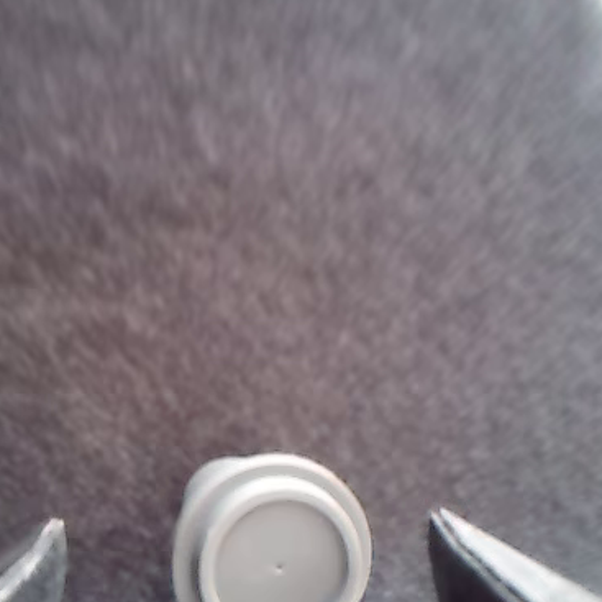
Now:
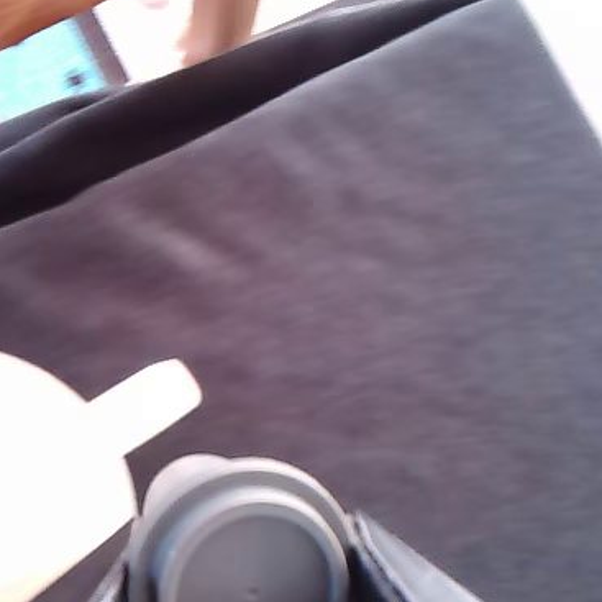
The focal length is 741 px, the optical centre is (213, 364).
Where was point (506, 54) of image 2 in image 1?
out of view
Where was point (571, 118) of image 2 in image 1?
out of view
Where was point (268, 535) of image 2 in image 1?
moved
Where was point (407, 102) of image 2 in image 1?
out of view
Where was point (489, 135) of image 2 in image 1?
out of view
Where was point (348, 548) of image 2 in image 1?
on the gripper
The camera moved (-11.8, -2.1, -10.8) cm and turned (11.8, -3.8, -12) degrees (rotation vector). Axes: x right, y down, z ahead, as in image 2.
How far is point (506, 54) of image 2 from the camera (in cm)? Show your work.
Same point in image 1: out of view, so can't triangulate
Depth: about 27.0 cm
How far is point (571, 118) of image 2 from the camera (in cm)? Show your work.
Same point in image 1: out of view, so can't triangulate
Depth: about 27.4 cm
